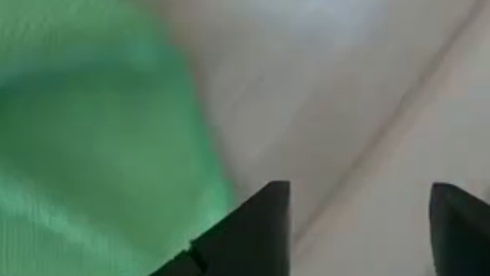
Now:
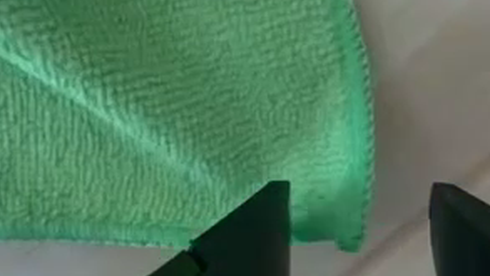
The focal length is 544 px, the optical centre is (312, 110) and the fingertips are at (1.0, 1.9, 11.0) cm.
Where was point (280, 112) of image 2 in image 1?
[172, 212]
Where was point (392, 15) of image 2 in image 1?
[236, 141]
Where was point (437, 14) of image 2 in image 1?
[263, 136]
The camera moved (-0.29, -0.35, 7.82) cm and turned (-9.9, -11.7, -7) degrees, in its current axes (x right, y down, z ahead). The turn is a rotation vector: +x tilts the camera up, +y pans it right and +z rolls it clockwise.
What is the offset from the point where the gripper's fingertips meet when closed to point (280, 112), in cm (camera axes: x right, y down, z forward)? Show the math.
In image 1: (172, 212)
Lens distortion: small
Corrected for the turn = (172, 212) rotated by (9.9, 11.7, 7) degrees = (282, 105)
Shift in y = 105 - 112 = -7 px, too small to triangulate
Depth ≈ 11.7 cm
Right of the camera = (x - centre x) · depth / focal length = (280 - 312) · 11.7 / 544 = -0.7 cm
Down from the camera = (y - centre y) · depth / focal length = (112 - 110) · 11.7 / 544 = 0.0 cm
From the fingertips = (right, down, depth) - fingertips = (-0.7, 0.0, 11.7) - (1.0, 1.9, 11.0) = (-1.7, -1.9, 0.7) cm
Is that point where the fingertips would close? maybe
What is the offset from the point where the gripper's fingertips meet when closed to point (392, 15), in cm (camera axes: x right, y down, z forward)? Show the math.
In image 1: (236, 141)
Lens distortion: small
Corrected for the turn = (236, 141) rotated by (9.9, 11.7, 7) degrees = (350, 44)
Shift in x = 350 - 392 = -42 px
Pixels from centre = 350 - 312 = 38 px
Depth = (focal length · move right - pixels from centre · move ahead) / shift = (544 · (-0.29) - 38 · 7.82) / (-42) = (-157.76 - 297.16) / (-42) = -454.92 / (-42) = 10.8 cm
Right of the camera = (x - centre x) · depth / focal length = (392 - 312) · 10.8 / 544 = 1.6 cm
Down from the camera = (y - centre y) · depth / focal length = (15 - 110) · 10.8 / 544 = -1.9 cm
From the fingertips = (right, down, depth) - fingertips = (1.6, -1.9, 10.8) - (1.0, 1.9, 11.0) = (0.6, -3.8, -0.2) cm
Is that point where the fingertips would close? no
